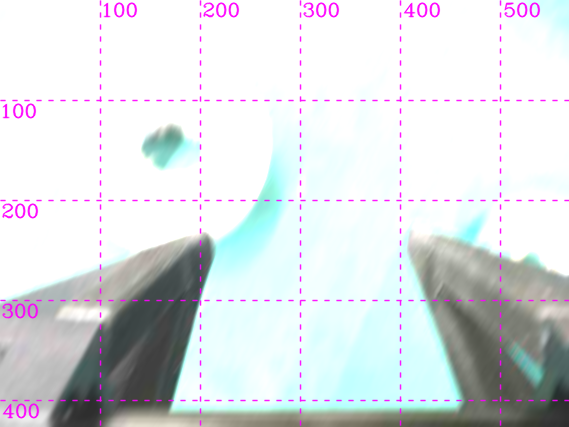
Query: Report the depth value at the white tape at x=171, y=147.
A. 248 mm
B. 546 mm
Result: A
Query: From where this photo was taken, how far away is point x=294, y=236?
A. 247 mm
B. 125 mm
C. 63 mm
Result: A
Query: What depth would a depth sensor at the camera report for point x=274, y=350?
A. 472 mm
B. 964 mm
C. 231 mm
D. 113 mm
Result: C
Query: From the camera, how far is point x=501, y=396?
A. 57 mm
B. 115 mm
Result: B
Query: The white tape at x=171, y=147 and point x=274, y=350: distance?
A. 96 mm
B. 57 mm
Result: A
